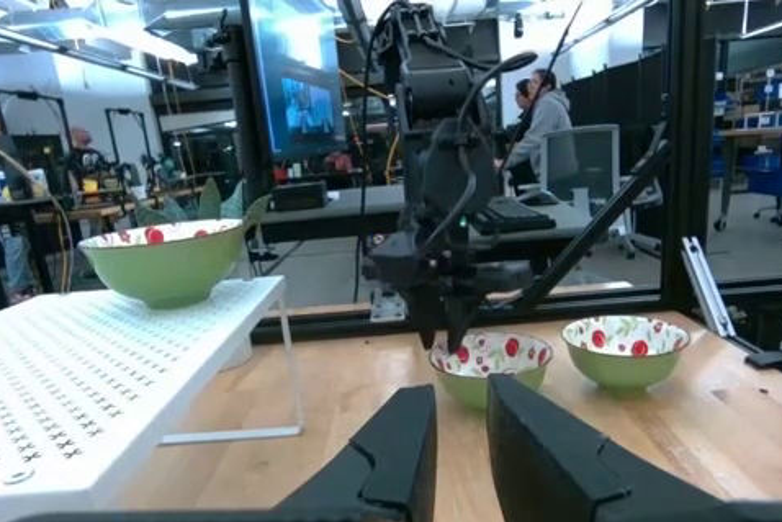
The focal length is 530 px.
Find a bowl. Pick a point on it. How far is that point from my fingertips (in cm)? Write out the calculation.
Where the fingertips would meet: at (452, 392), depth ~ 11.0 cm
Bowl: at (161, 262), depth ~ 35.9 cm
Ahead = object depth - fingertip depth = 35.9 - 11.0 = 24.9 cm
Right of the fingertips ~ -17.5 cm
Down from the fingertips ~ -4.4 cm
Distance = sqrt(ahead**2 + right**2 + down**2) = sqrt(24.9**2 + (-17.5)**2 + (-4.4)**2) = 30.8 cm
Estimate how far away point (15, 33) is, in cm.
376.7
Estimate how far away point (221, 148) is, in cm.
439.6
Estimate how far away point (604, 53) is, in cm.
419.3
